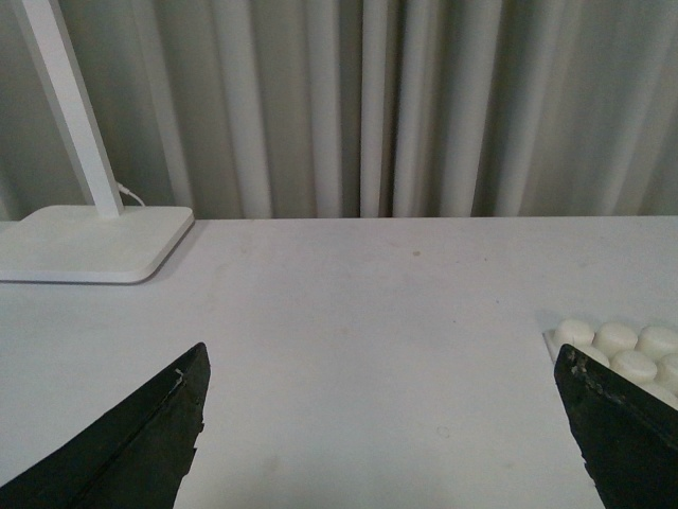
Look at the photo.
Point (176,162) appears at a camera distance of 0.572 m.
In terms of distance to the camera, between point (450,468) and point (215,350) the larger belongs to point (215,350).
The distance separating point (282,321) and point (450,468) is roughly 0.190 m.
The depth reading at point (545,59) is 0.475 m.
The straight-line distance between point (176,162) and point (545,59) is 0.476 m.
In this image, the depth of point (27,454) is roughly 0.258 m.
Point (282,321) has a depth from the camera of 0.385 m.
